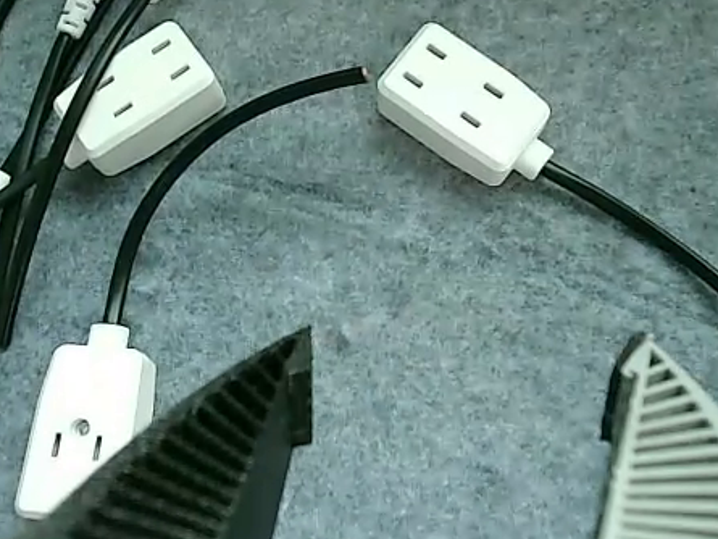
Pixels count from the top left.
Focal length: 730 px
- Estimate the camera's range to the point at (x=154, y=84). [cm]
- 22.6 centimetres
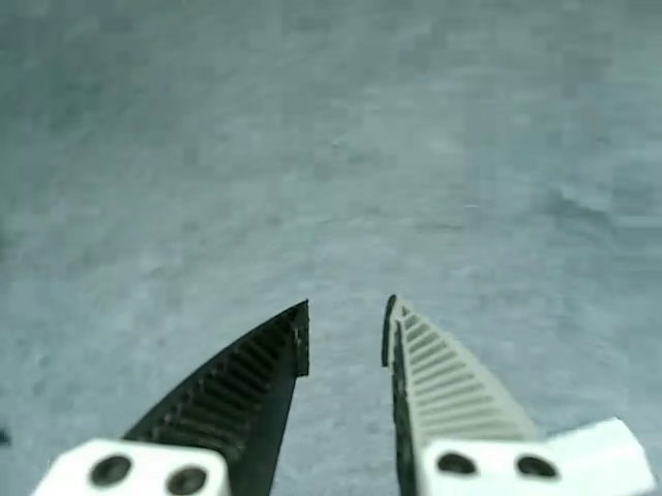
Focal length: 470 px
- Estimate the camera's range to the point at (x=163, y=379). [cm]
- 23.1 centimetres
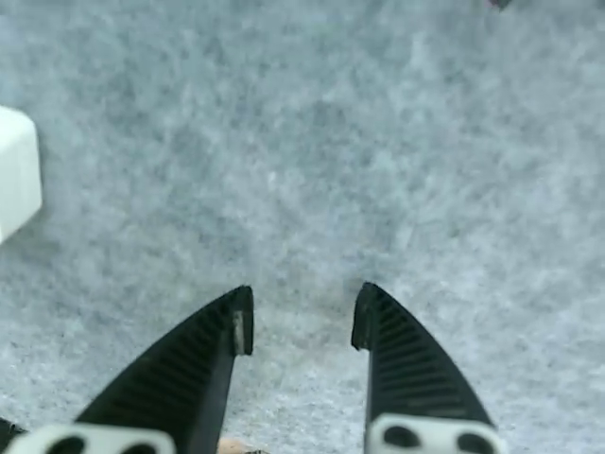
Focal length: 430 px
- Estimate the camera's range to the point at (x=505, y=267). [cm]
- 12.0 centimetres
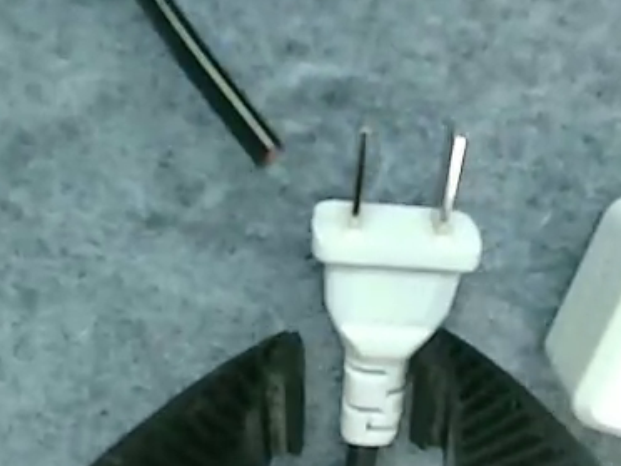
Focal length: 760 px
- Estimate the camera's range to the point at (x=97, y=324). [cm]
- 15.5 centimetres
